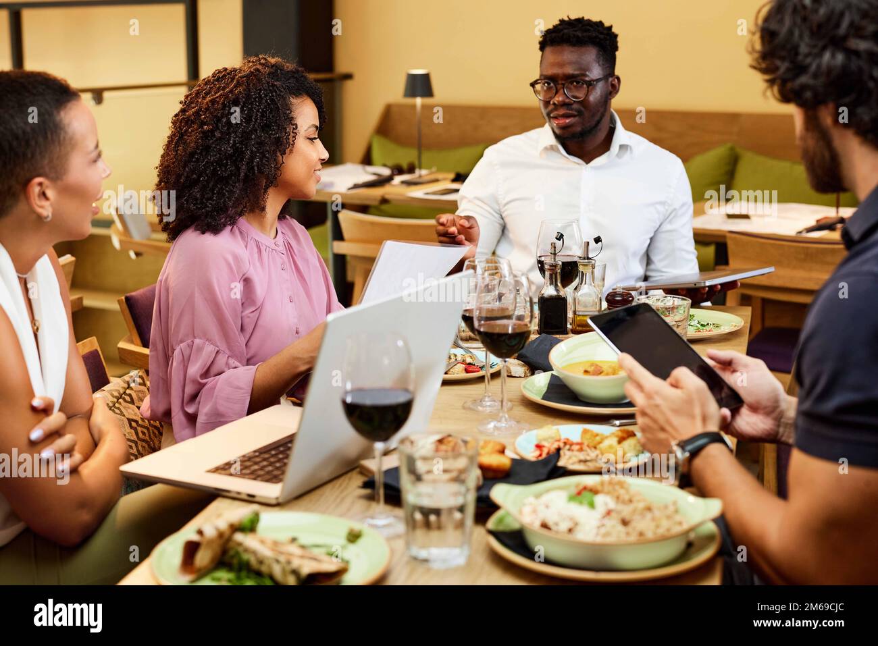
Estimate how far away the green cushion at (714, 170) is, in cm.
525.0
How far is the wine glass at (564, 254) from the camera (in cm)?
222.1
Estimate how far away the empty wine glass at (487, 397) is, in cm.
165.0
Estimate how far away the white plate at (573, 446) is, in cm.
145.1
